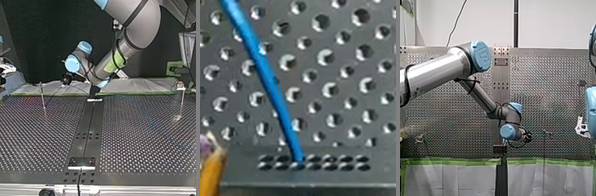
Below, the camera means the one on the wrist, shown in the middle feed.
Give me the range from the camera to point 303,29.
26.6 centimeters
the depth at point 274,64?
27.6 centimeters
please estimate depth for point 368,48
27.5 centimeters
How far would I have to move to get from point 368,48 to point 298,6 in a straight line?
4.3 centimeters
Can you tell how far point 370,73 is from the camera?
27.9 centimeters
